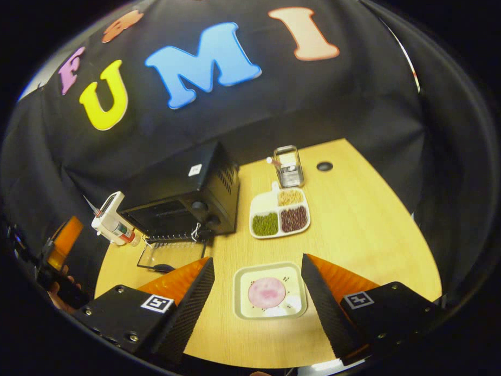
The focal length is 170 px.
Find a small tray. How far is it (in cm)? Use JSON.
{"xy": [266, 206], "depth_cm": 48.2}
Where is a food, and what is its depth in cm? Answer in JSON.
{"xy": [294, 218], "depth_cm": 42.1}
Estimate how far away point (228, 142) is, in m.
0.581
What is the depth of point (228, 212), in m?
0.434
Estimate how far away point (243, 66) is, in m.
0.398
